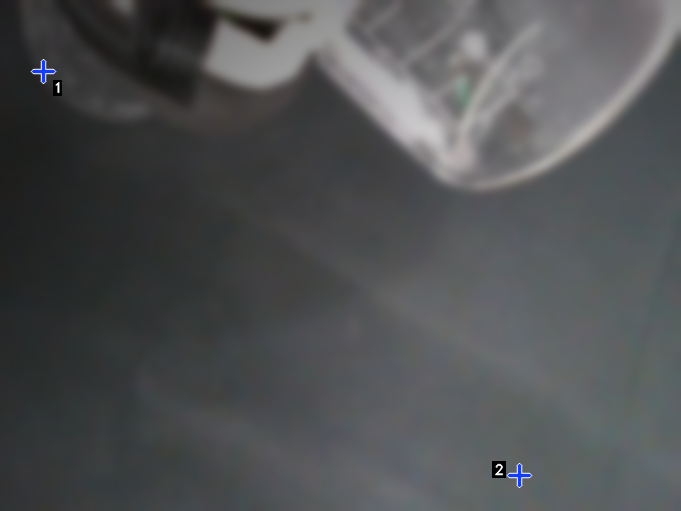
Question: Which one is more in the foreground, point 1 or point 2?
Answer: The nearer one is point 1.

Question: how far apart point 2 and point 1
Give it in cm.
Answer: 26.1 cm

